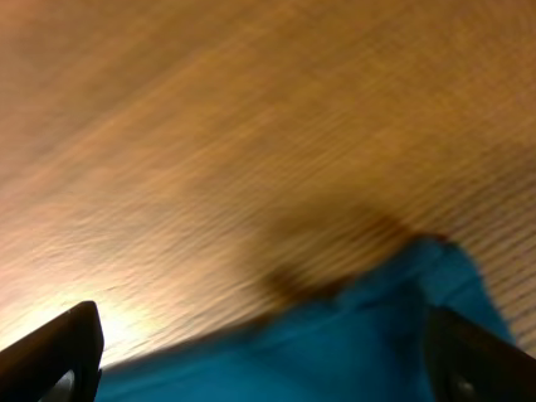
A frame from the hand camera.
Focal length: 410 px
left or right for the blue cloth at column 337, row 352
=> Pretty sure it's right.
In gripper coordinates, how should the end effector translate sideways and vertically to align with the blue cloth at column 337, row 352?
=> It's 1.9 centimeters to the right and 2.4 centimeters down in the gripper's frame.
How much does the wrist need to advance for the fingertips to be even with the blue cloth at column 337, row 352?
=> It's 1.3 centimeters.
